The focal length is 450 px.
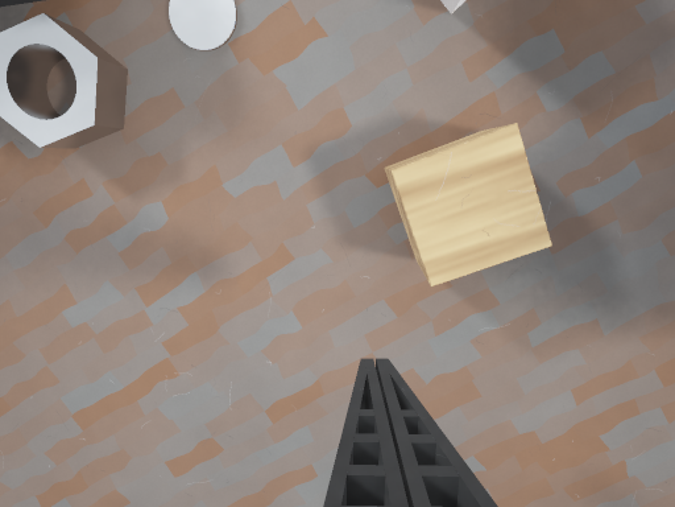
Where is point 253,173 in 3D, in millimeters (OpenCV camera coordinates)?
(-33, -32, 177)

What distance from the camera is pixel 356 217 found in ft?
0.586

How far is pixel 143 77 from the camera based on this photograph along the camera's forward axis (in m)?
0.171

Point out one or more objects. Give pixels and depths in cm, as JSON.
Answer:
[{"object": "cube", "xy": [469, 203], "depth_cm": 13.7}, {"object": "coin", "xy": [203, 23], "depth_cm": 16.4}, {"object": "nut", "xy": [32, 75], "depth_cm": 16.5}]

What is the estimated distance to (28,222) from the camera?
186 millimetres

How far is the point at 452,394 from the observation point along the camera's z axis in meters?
0.193

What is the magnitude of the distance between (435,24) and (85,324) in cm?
18.8

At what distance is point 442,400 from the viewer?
194 mm

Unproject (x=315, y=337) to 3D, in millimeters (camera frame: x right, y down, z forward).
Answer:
(-9, 36, 190)

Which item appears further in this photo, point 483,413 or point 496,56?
point 483,413

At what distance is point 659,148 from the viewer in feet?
0.551

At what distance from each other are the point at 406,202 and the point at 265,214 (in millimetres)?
66

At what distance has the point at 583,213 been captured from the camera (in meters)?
0.174

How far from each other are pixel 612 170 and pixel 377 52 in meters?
0.100

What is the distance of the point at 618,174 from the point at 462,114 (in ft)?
0.212

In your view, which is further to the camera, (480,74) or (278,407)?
(278,407)

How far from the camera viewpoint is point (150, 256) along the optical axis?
0.611ft
